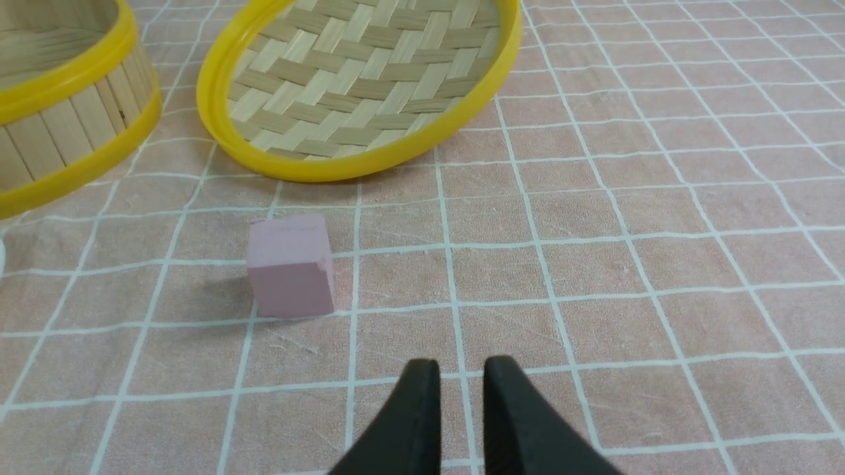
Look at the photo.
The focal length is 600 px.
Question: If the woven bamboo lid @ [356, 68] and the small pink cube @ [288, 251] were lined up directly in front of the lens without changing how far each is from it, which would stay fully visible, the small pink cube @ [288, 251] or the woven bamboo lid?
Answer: The small pink cube

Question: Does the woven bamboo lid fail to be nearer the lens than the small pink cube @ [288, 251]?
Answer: Yes

